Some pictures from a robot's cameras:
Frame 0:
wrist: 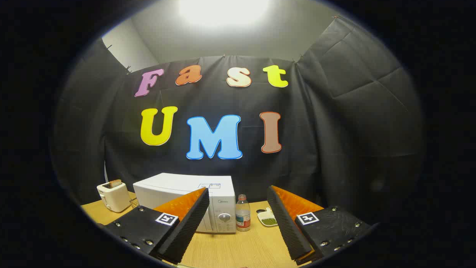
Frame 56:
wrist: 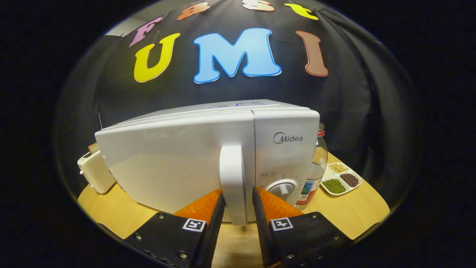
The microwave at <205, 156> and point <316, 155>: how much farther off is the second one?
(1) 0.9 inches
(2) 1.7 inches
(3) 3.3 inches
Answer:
2
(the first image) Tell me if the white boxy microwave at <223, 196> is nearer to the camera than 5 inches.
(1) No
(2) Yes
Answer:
1
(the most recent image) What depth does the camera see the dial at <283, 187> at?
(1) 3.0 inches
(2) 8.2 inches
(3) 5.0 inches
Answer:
3
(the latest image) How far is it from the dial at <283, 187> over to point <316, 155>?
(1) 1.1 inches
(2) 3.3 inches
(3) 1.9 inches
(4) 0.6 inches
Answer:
2
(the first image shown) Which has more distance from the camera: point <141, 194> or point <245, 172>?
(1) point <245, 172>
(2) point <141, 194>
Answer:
1
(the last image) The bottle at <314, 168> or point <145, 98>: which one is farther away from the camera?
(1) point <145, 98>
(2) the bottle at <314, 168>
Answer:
1
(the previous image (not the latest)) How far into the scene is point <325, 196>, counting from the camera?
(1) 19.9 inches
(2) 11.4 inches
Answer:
1
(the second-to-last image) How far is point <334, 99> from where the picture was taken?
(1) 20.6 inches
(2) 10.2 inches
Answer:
1
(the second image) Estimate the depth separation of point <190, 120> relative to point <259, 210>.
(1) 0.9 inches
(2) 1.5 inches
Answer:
1
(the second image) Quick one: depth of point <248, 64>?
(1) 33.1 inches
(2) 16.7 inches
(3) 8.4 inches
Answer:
2
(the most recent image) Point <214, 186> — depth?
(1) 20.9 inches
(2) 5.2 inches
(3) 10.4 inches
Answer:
2
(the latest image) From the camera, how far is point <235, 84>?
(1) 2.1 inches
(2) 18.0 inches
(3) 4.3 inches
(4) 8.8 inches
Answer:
2
